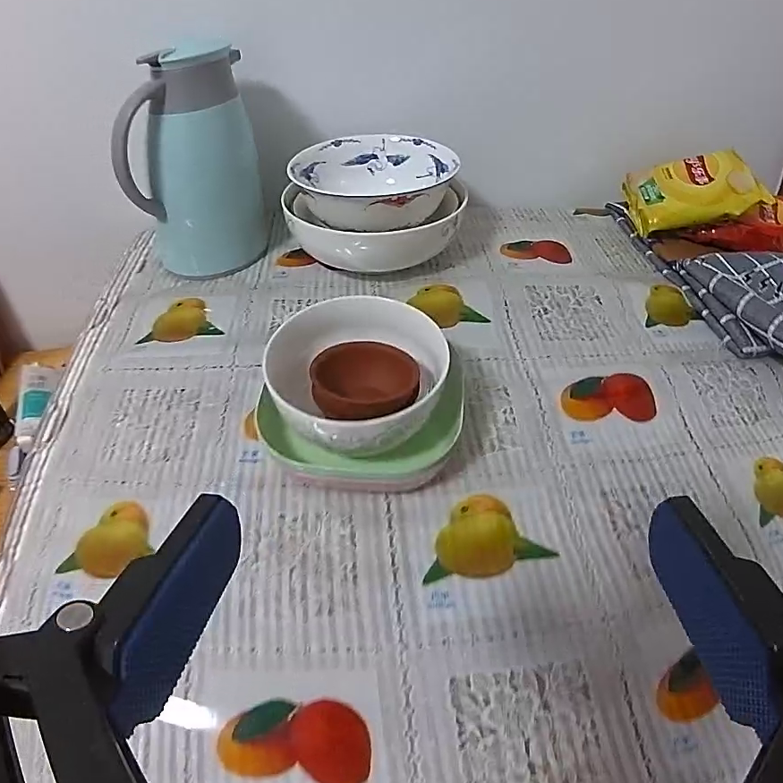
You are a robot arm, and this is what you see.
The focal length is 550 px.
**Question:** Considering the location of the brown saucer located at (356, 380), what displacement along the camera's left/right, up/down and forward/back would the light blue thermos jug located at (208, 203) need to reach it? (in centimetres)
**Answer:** 17.6 cm to the right, then 16.6 cm down, then 13.6 cm back.

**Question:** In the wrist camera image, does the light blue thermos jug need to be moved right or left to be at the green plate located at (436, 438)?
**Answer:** Right.

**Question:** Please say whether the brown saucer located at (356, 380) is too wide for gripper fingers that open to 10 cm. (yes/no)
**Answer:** No.

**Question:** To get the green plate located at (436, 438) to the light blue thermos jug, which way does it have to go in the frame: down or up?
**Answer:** Up.

